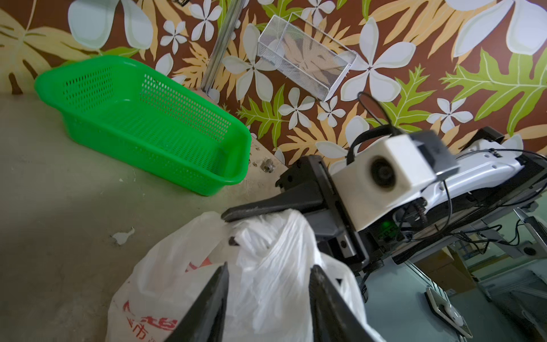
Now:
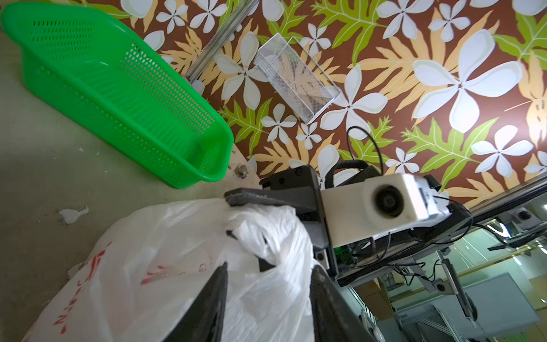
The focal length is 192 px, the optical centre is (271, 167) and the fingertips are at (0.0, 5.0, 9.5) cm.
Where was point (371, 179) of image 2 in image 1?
[362, 154]
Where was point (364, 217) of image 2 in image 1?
[366, 195]
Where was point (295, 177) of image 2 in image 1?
[298, 172]
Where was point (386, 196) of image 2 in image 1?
[380, 168]
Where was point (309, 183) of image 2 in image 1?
[311, 176]
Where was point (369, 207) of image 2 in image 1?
[366, 184]
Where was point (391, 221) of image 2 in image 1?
[389, 194]
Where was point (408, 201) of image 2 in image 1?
[398, 169]
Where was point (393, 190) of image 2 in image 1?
[384, 160]
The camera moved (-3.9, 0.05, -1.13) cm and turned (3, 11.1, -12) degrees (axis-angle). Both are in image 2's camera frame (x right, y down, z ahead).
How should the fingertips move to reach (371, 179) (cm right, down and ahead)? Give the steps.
Same point in image 1: (362, 154)
Lens distortion: small
Corrected for the turn = (362, 154) rotated by (-3, -11.1, 12) degrees = (320, 179)
Disparity in x = 320 − 371 = -51 px
Pixels from centre = 320 − 271 = 49 px
Depth = (focal length × move right − pixels from centre × move ahead) ÷ disparity = (192 × (-3.9) − 49 × (-1.13)) ÷ (-51) = (-748.8 − (-55.37)) ÷ (-51) = -693.43 ÷ (-51) = 13.6 cm
Right of the camera = (x − centre x) × depth ÷ focal length = (371 − 271) × 13.6 ÷ 192 = 7.1 cm
Down from the camera = (y − centre y) × depth ÷ focal length = (179 − 167) × 13.6 ÷ 192 = 0.8 cm
From the fingertips = (right, down, depth) − fingertips = (7.1, 0.8, 13.6) − (0.0, 5.0, 9.5) = (7.1, -4.2, 4.1) cm
Would closing now pinch that exact spot? no
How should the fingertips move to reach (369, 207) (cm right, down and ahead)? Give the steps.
Same point in image 1: (366, 184)
Lens distortion: small
Corrected for the turn = (366, 184) rotated by (-3, -11.1, 12) degrees = (318, 207)
Disparity in x = 318 − 369 = -51 px
Pixels from centre = 318 − 271 = 47 px
Depth = (focal length × move right − pixels from centre × move ahead) ÷ disparity = (192 × (-3.9) − 47 × (-1.13)) ÷ (-51) = (-748.8 − (-53.11)) ÷ (-51) = -695.69 ÷ (-51) = 13.6 cm
Right of the camera ≈ 6.9 cm
Down from the camera ≈ 2.6 cm
From the fingertips = (right, down, depth) − fingertips = (6.9, 2.6, 13.6) − (0.0, 5.0, 9.5) = (6.9, -2.4, 4.1) cm
Would closing now pinch that exact spot? no
